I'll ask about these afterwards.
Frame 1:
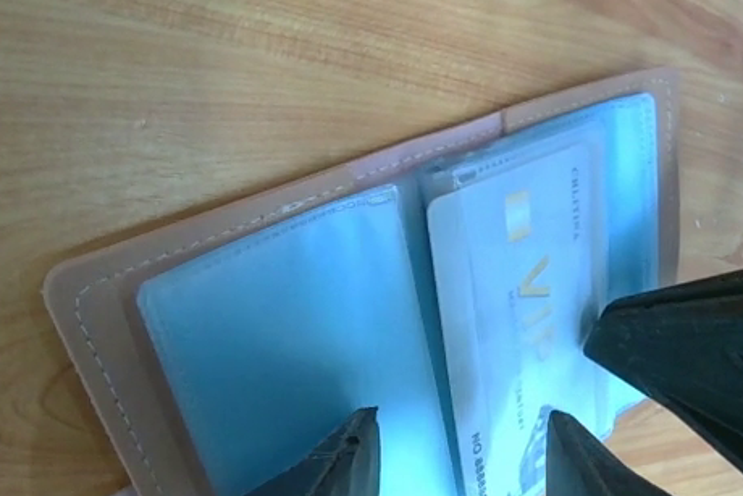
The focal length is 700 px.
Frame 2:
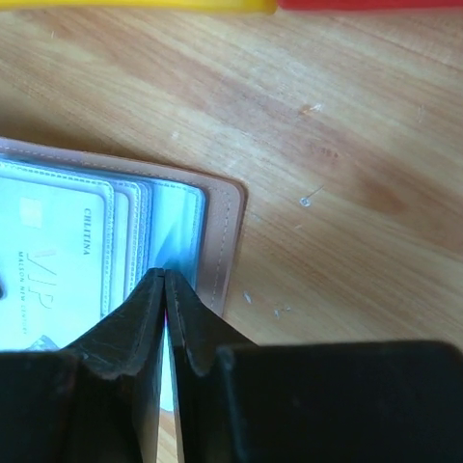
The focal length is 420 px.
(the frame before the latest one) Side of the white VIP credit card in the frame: right.
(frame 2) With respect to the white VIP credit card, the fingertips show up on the right side of the frame.
